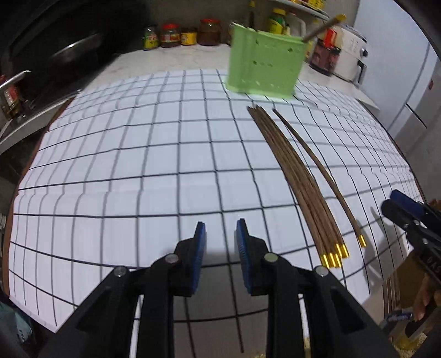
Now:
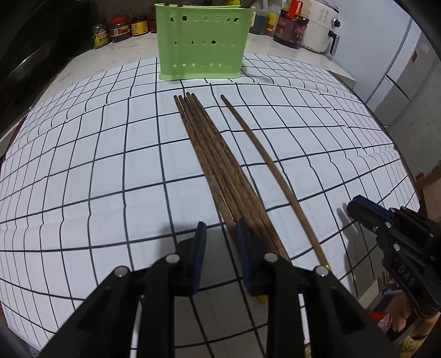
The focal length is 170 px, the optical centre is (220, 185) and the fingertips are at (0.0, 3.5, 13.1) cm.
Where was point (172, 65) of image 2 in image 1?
[240, 79]
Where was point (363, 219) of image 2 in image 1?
[396, 216]
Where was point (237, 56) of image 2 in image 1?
[292, 81]
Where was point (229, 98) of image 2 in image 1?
[284, 115]
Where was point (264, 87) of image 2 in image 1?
[312, 110]
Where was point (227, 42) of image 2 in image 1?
[287, 68]
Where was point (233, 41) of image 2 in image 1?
[291, 68]
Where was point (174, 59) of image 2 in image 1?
[243, 75]
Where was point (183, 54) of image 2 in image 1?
[251, 72]
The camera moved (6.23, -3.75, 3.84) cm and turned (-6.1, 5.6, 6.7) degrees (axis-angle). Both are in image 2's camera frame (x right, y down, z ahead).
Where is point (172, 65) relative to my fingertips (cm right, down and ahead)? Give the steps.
Same point in image 1: (240, 79)
Lens distortion: too large to triangulate
Estimated depth ≈ 20.7 cm
Right of the camera ≈ -7.4 cm
Down from the camera ≈ -18.6 cm
From the fingertips = (right, down, depth) − fingertips = (-7.4, -18.6, 20.7) − (0.0, 3.5, 13.1) = (-7.4, -22.1, 7.6) cm
Between the fingers? no
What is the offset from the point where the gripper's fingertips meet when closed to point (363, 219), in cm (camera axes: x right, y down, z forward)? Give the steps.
Same point in image 1: (396, 216)
Lens distortion: too large to triangulate
Estimated depth ≈ 11.6 cm
Right of the camera ≈ 13.6 cm
Down from the camera ≈ 3.2 cm
From the fingertips = (right, down, depth) − fingertips = (13.6, 3.2, 11.6) − (0.0, 3.5, 13.1) = (13.6, -0.3, -1.5) cm
Between the fingers? no
